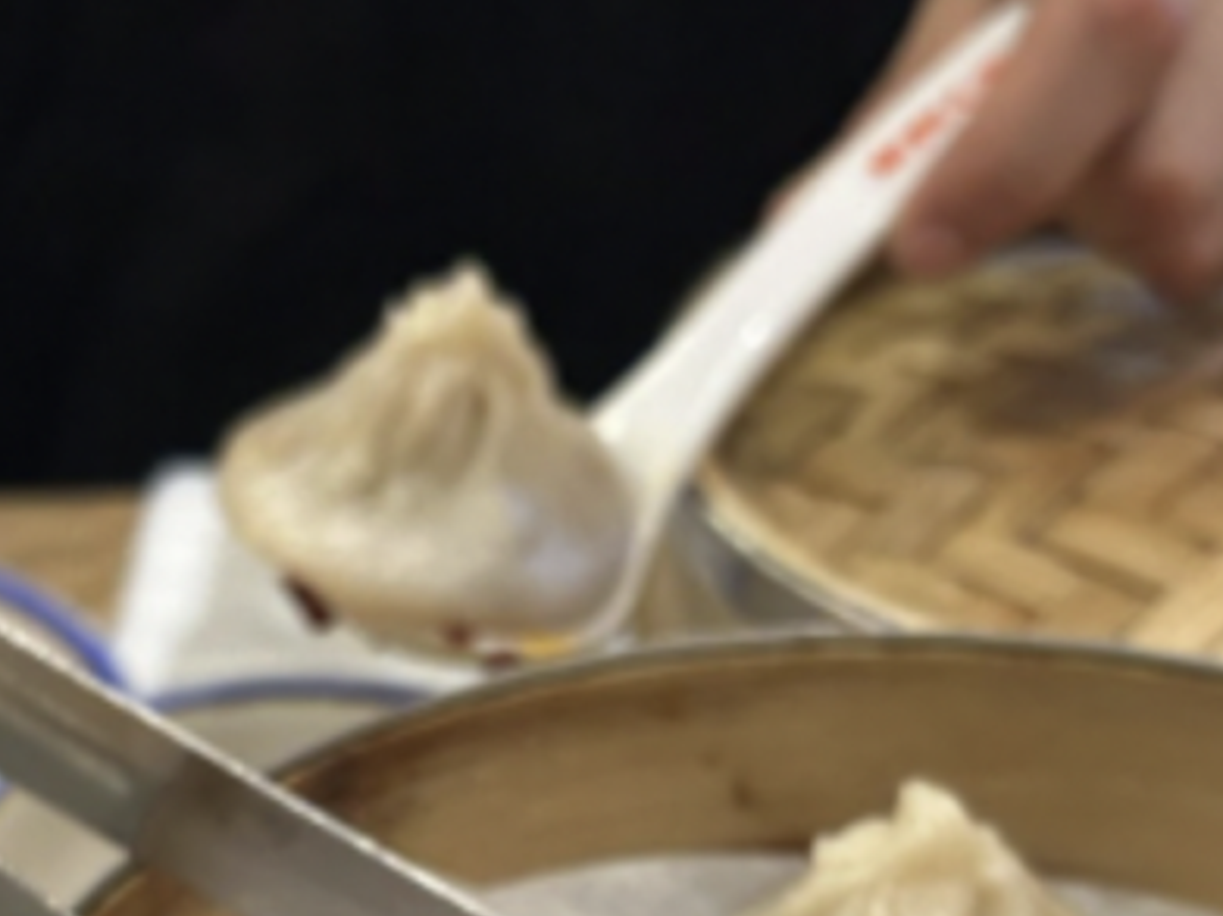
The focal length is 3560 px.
Q: the depth at the white plastic spoon seen at (x=533, y=473)?
A: 42.7cm
Q: Test: the white plastic spoon seen at (x=533, y=473) width greater than 3cm? Answer yes or no.
A: Yes
